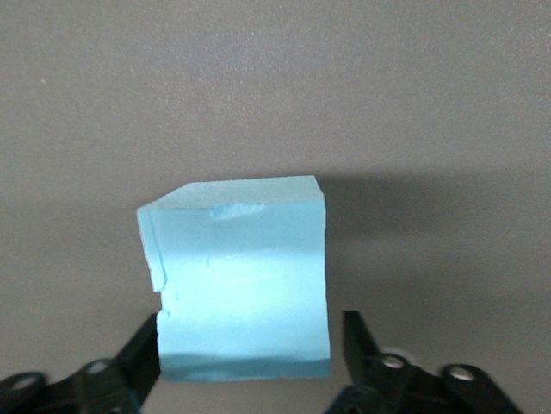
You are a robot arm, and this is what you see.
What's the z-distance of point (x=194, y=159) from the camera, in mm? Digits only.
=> 153
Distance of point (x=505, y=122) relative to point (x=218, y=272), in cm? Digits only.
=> 14.0
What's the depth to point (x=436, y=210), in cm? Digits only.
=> 15.5
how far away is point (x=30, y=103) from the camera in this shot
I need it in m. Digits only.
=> 0.150
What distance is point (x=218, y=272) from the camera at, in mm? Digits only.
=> 99
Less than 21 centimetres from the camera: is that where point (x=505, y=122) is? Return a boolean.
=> true
